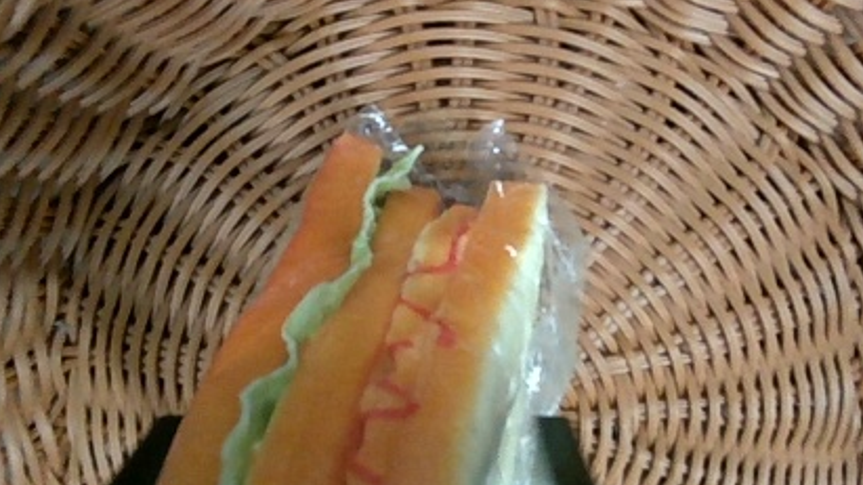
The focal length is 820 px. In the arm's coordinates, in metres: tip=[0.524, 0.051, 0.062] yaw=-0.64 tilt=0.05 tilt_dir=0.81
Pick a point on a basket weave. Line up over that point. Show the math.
Basket weave: pixel (698, 99)
Going straight down, the gripper lands at: (381, 373)
Gap right in the picture ≈ 0.080 m
Gap up in the picture ≈ 0.070 m
Picture right, in the arm's axes = (cos(yaw), sin(yaw)) = (cos(-0.64), sin(-0.64)) = (0.802, -0.597)
Picture up, in the arm's axes = (-sin(yaw), cos(yaw)) = (0.597, 0.802)
Move = gap right × picture right + gap up × picture up = 0.080 × (0.802, -0.597) + 0.070 × (0.597, 0.802) = (0.106, 0.008) m
Target = tip + move = (0.524, 0.051) + (0.106, 0.008) = (0.630, 0.059) m
Length of the move = √(0.106² + 0.008²) = 0.106 m
Lined up before moving (within 0.02 m)? 0.106 ≥ 0.02, so no
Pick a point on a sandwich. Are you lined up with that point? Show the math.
Sandwich: pixel (362, 351)
Going straight down, the gripper lands at: (381, 373)
Gap right in the picture ≈ 0.002 m
Gap up in the picture ≈ 0.031 m
Picture right, in the arm's axes = (cos(yaw), sin(yaw)) = (cos(-0.64), sin(-0.64)) = (0.802, -0.597)
Picture up, in the arm's axes = (-sin(yaw), cos(yaw)) = (0.597, 0.802)
Move = gap right × picture right + gap up × picture up = 0.002 × (0.802, -0.597) + 0.031 × (0.597, 0.802) = (0.020, 0.024) m
Target = tip + move = (0.524, 0.051) + (0.020, 0.024) = (0.544, 0.075) m
Length of the move = √(0.020² + 0.024²) = 0.031 m
Lined up (within 0.02 m)? 0.031 ≥ 0.02, so no
